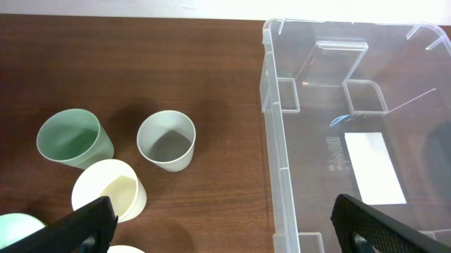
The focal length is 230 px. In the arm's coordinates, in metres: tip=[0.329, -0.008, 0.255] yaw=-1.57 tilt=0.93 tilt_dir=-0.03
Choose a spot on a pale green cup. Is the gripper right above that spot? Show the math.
Pale green cup: pixel (74, 143)
Spot straight below the gripper: (216, 233)
Error right in the picture ≈ -0.225 m
Error up in the picture ≈ 0.124 m
Picture right, in the arm's axes = (cos(yaw), sin(yaw)) = (cos(-1.57), sin(-1.57)) = (0.001, -1.000)
Picture up, in the arm's axes = (-sin(yaw), cos(yaw)) = (1.000, 0.001)
Move = error right · picture right + error up · picture up = -0.225 · (0.001, -1.000) + 0.124 · (1.000, 0.001) = (0.124, 0.225) m
Goal = tip + move = (0.329, -0.008) + (0.124, 0.225) = (0.453, 0.217) m
Distance to move = √(0.124² + 0.225²) = 0.257 m
Lined up (within 0.02 m)? 0.257 ≥ 0.02, so no
